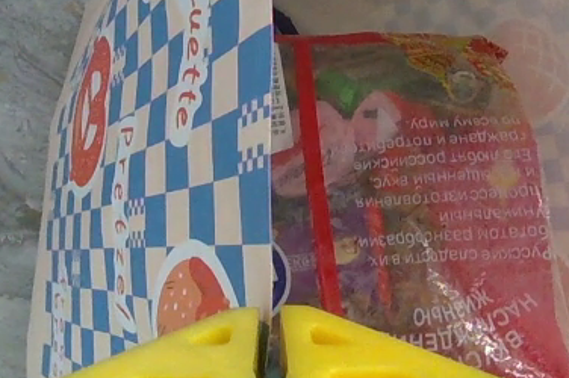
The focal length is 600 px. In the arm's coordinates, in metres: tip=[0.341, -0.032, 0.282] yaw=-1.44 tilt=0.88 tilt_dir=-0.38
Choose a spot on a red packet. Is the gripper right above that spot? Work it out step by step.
Red packet: at (418, 189)
Spot straight below the gripper: (117, 318)
Error right in the picture ≈ 0.115 m
Error up in the picture ≈ 0.044 m
Picture right, in the arm's axes = (cos(yaw), sin(yaw)) = (cos(-1.44), sin(-1.44)) = (0.130, -0.991)
Picture up, in the arm's axes = (-sin(yaw), cos(yaw)) = (0.991, 0.130)
Move = error right × picture right + error up × picture up = 0.115 × (0.130, -0.991) + 0.044 × (0.991, 0.130) = (0.059, -0.108) m
Target = tip + move = (0.341, -0.032) + (0.059, -0.108) = (0.400, -0.140) m
Length of the move = √(0.059² + (-0.108)²) = 0.123 m
Lined up (within 0.02 m)? 0.123 ≥ 0.02, so no
